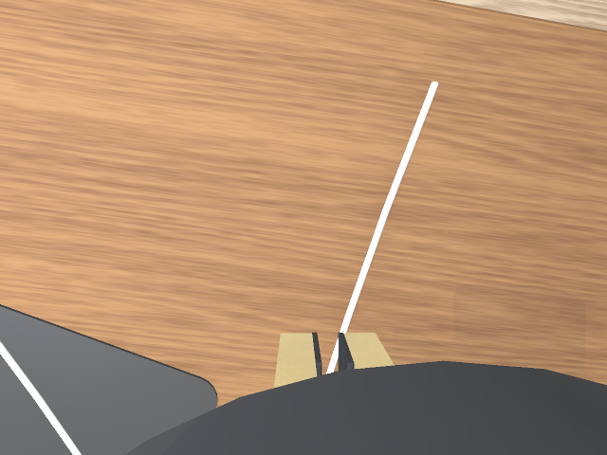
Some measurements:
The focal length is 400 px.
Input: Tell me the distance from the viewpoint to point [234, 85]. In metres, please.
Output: It's about 0.196 meters away.
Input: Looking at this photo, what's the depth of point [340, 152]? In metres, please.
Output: Maybe 0.203 meters.
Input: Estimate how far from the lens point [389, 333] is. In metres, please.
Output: 0.218 meters.
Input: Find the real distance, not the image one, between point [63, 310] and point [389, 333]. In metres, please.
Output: Roughly 0.170 meters in a straight line.
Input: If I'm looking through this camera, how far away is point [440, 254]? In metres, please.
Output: 0.214 meters from the camera.
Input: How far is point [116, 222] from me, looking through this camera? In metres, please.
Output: Point [116, 222] sits about 0.201 meters away.
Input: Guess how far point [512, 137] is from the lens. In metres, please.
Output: Depth: 0.208 meters.
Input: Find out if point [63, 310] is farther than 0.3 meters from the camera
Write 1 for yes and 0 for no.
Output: 0
